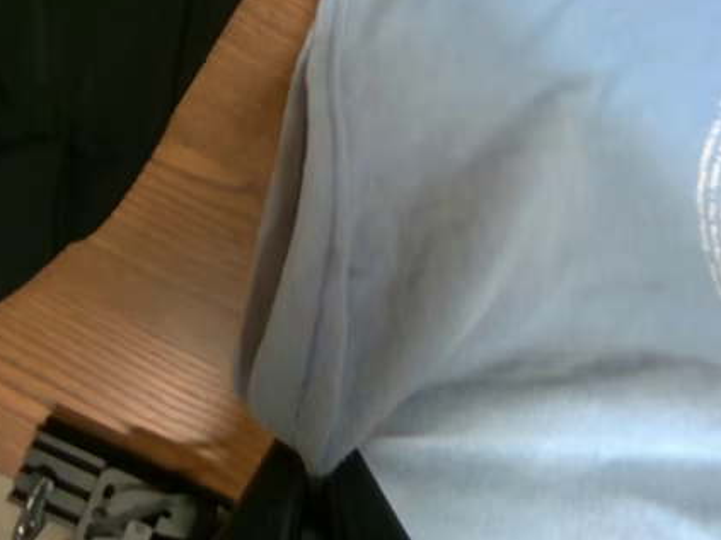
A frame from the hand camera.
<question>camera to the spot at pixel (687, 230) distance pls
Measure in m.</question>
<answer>about 0.345 metres</answer>
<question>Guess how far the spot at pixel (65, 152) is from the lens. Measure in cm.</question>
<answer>about 31.6 centimetres</answer>
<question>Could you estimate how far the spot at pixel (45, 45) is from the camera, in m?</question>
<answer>about 0.303 metres</answer>
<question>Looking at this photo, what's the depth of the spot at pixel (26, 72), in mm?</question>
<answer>about 304 millimetres</answer>
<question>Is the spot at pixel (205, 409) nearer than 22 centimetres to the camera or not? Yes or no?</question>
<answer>no</answer>
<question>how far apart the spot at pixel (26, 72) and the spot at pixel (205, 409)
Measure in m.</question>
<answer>about 0.236 metres</answer>
